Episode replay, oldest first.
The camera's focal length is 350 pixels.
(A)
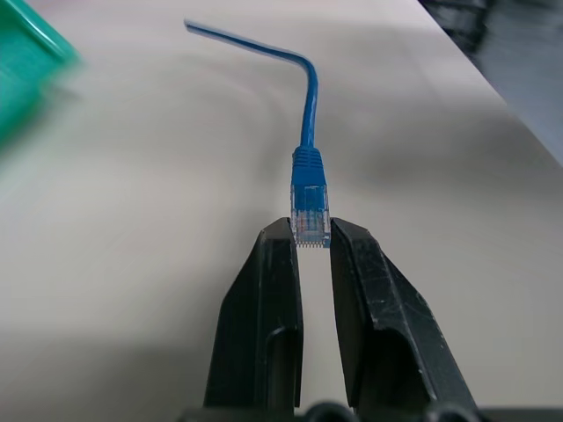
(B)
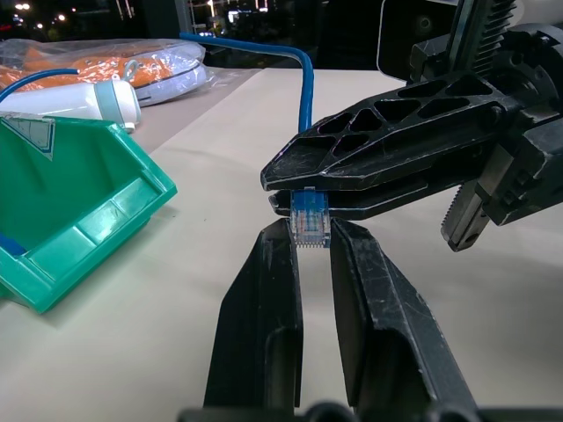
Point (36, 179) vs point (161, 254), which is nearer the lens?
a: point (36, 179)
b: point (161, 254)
b
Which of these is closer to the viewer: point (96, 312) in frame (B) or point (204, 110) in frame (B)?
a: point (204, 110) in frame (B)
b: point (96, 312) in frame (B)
b
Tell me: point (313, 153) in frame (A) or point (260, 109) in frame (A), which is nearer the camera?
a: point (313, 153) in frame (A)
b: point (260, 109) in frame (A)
a
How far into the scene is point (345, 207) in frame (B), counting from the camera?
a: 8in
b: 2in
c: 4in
c
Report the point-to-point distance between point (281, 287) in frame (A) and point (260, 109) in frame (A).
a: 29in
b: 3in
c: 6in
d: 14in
c
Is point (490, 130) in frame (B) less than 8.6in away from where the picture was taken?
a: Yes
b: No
a
